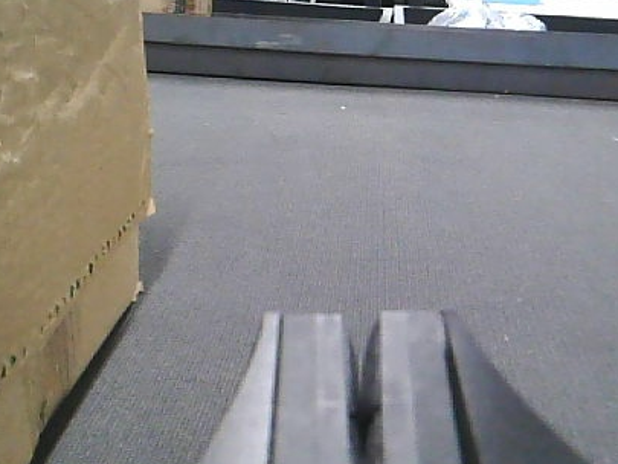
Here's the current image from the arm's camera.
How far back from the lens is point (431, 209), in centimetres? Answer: About 60.7 cm
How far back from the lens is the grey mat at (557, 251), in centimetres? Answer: About 53.5 cm
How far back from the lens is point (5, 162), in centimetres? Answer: About 27.4 cm
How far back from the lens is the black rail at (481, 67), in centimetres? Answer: About 103.8 cm
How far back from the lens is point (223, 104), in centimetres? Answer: About 90.3 cm
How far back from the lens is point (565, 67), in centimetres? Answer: About 104.5 cm
